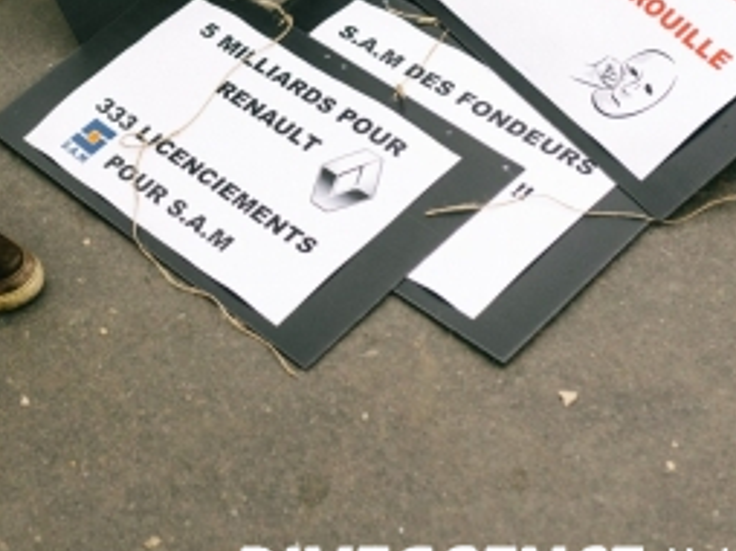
Say how far pixel (583, 160) is from the black placard at (352, 274). (in feet) Answer in a sentence. -> A straight line from pixel (583, 160) to the black placard at (352, 274) would be 1.1 feet long.
So is the black placard at (352, 274) further from the camera than 20 feet, would you say? -> no
Measure how far pixel (569, 361) and pixel (120, 326) are from each other. (in feet) Answer in a sentence. -> The direct distance between pixel (569, 361) and pixel (120, 326) works out to 1.8 feet.
How far away does pixel (317, 163) sit from the point where this was shot, in feet? Answer in a sentence. -> The distance from the camera to pixel (317, 163) is 9.1 feet.
